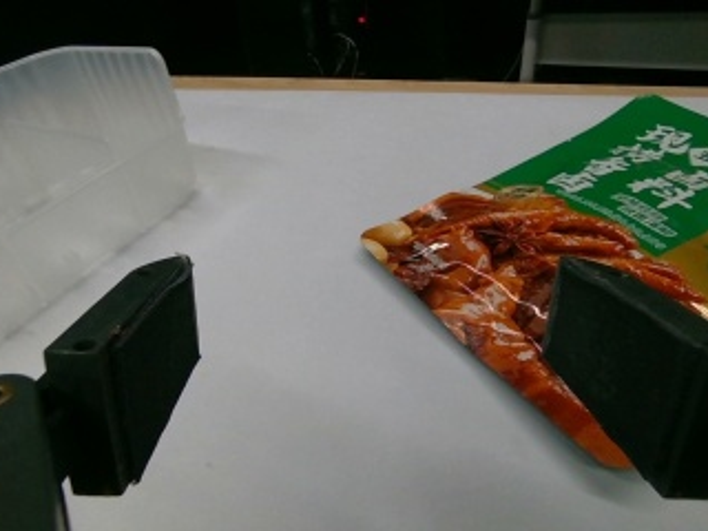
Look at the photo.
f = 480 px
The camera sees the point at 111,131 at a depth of 0.345 m.
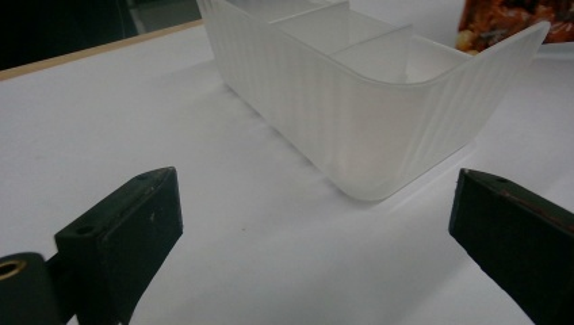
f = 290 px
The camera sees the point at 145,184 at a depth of 0.080 m.
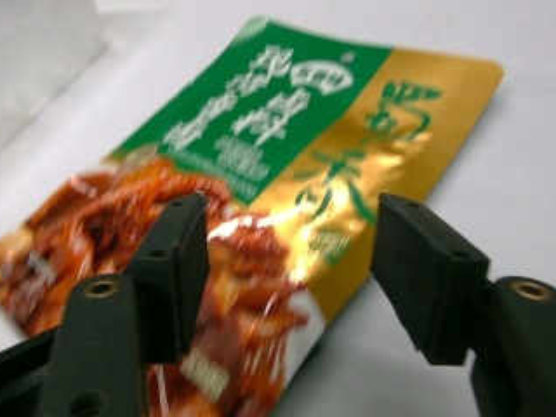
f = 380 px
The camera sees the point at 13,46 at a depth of 0.240 m.
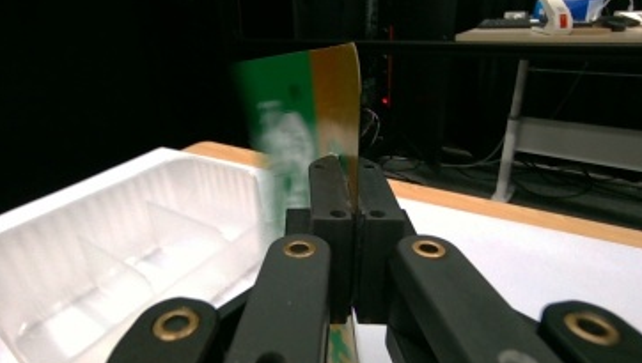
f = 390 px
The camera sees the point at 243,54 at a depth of 1.506 m.
